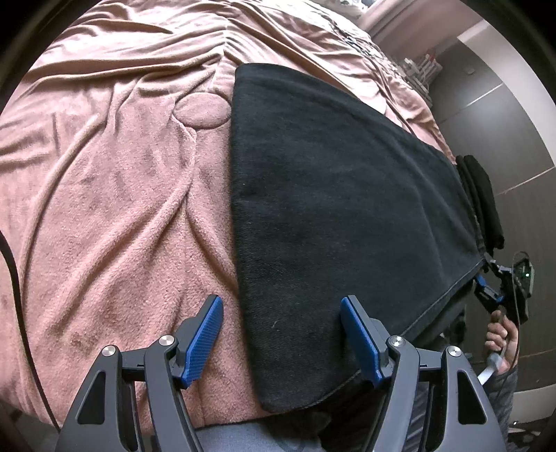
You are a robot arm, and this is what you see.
Checking: how far is the spot at (459, 248) from the soft black denim pants at (341, 216)? Round it. Reply in plain English.
In the real scene, the spot at (459, 248) and the soft black denim pants at (341, 216) are separated by 21 cm, point to point.

What distance is there between the spot at (208, 268) and the pink fleece bed blanket at (115, 195)? Round it. Reply in plain English.
The Euclidean distance from the spot at (208, 268) to the pink fleece bed blanket at (115, 195) measures 8 cm.

does the spot at (278, 134) sit further than 20 cm away from the lens
Nope.

Does the spot at (350, 307) fall at a range of less than 20 cm from the camera?
Yep.

So which is further, the spot at (459, 248) or the pink fleece bed blanket at (115, 195)? Reply in plain English.
Of the spot at (459, 248) and the pink fleece bed blanket at (115, 195), the more distant from the viewpoint is the spot at (459, 248).

